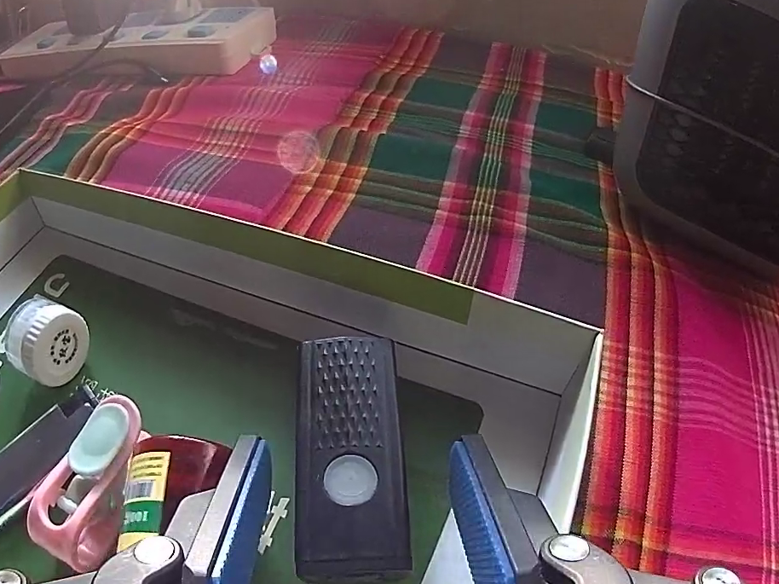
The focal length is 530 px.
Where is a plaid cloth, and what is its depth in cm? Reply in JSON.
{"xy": [768, 436], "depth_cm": 14.6}
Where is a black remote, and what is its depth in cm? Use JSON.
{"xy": [351, 532], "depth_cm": 11.3}
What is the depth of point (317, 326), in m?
0.173
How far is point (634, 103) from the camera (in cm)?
18.6
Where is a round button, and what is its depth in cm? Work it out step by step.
Pixel: (351, 477)
Edge pixels: (323, 480), (377, 480)
Size in pixels = 377 - 323 = 54 px
Real size ~ 1.3 cm
Depth = focal length * real size / size in pixels = 530 * 1.3 / 54 = 12.8 cm
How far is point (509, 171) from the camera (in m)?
0.234
